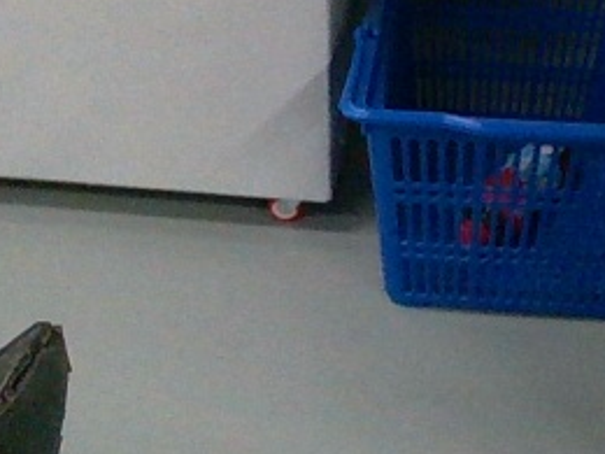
Camera-to-point column 333, row 150 range? Measure in mm. A rough figure will do.
about 954 mm
What's the distance from my viewpoint to point column 364, row 87? Measure in mm. A rough figure will do.
about 808 mm
What distance is point column 394, row 143 from the camera at? Measure in mm. A rough figure will do.
about 816 mm
Is the separation between point column 294, row 175 and the camera under 2000 mm? (yes/no)
yes
